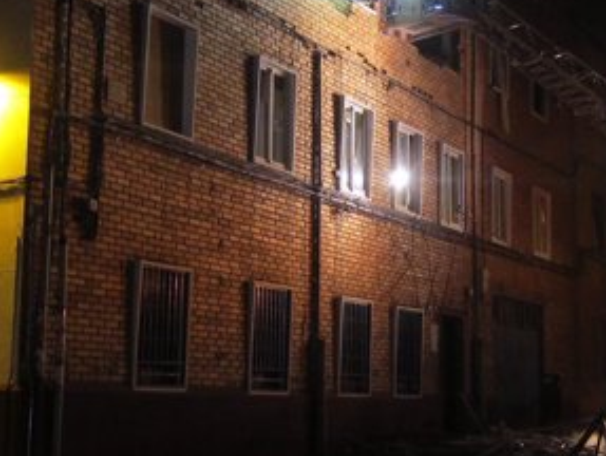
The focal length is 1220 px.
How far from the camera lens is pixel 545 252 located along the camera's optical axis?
2754cm

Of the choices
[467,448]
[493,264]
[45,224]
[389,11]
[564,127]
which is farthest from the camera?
[564,127]

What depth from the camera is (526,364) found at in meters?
25.6

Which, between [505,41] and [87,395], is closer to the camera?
[87,395]

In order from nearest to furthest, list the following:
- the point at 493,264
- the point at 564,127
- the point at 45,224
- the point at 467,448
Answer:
the point at 45,224, the point at 467,448, the point at 493,264, the point at 564,127

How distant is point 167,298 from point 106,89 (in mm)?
2654

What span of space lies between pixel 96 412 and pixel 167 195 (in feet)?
9.33

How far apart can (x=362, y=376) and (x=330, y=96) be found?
4.42 meters

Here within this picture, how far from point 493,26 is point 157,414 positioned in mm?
9955

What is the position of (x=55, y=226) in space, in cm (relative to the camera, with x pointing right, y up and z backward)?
(-266, 2, -1338)

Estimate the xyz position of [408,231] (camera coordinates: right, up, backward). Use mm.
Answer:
(1818, -52, -20903)

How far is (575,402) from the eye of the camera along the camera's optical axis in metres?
28.1

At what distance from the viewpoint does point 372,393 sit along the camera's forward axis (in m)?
19.4

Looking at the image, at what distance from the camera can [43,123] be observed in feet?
43.9

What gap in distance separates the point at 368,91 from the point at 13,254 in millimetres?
8311

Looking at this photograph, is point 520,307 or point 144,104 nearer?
point 144,104

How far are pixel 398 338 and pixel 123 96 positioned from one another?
25.3 feet

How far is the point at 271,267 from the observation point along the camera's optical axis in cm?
1692

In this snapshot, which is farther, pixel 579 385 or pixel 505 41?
pixel 579 385

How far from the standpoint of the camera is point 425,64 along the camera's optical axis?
871 inches

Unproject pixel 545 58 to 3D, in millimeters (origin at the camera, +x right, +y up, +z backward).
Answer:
(4567, 3197, -22612)

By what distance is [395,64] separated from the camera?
68.7ft

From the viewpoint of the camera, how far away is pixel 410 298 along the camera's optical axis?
2084 cm
